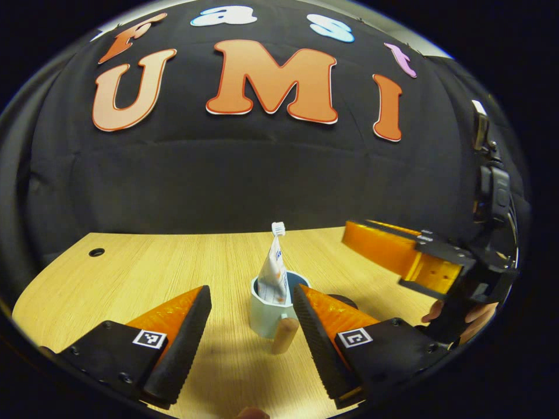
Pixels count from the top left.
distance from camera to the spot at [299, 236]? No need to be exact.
59 cm

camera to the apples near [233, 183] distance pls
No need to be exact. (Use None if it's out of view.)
None

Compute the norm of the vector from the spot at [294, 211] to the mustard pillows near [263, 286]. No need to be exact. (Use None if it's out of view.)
None

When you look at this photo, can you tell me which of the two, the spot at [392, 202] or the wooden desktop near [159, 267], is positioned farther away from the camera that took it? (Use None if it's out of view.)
The spot at [392, 202]

